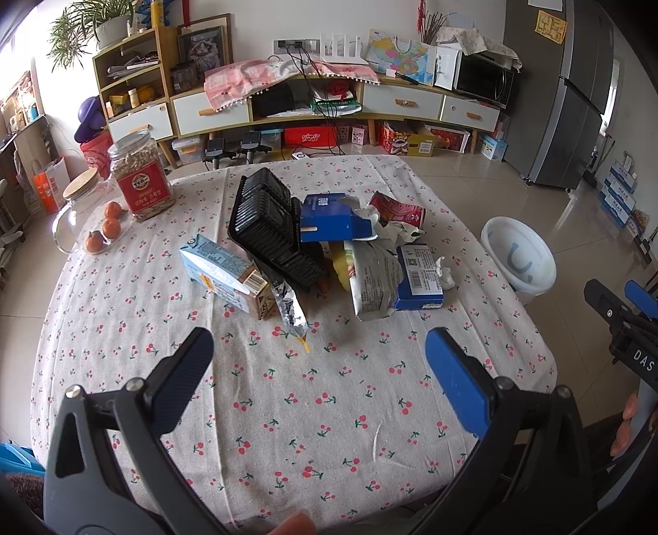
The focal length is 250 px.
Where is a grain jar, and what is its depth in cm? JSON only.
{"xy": [135, 168], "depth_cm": 31.4}
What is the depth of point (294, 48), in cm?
96.5
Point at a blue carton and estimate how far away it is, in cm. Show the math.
Position in the image: (327, 218)
Opposite edges: (300, 218), (358, 216)
Span in the image = √((358 − 300)² + (218 − 216)²) = 58 px
Physical span ≈ 5.3 cm
Distance from the camera = focal length × physical span ÷ span in the image = 250 × 5.3 ÷ 58 = 22.8 cm
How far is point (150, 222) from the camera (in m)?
0.375
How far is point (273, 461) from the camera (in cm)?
16.7
